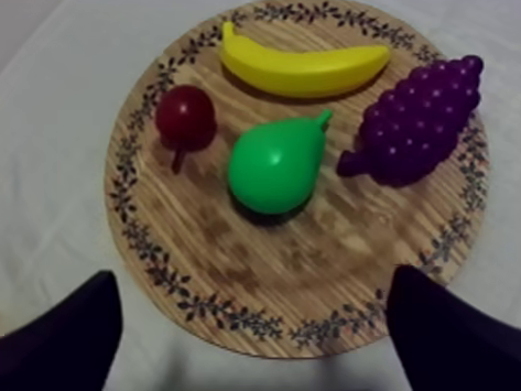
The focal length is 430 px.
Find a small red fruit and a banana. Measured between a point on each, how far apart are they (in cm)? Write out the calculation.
Small red fruit: at (186, 113), depth ≈ 33.4 cm
Banana: at (304, 69), depth ≈ 33.3 cm
Gap across the image ≈ 10.1 cm
Depth gap = 33.4 - 33.3 = 0.1 cm
Distance = √(gap across the image² + depth gap²) = √(10.1² + 0.1²) = 10.1 cm
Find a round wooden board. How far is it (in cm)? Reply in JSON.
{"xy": [321, 259], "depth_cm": 32.1}
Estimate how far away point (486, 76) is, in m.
0.345
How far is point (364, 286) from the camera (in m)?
0.303
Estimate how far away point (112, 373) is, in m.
0.323
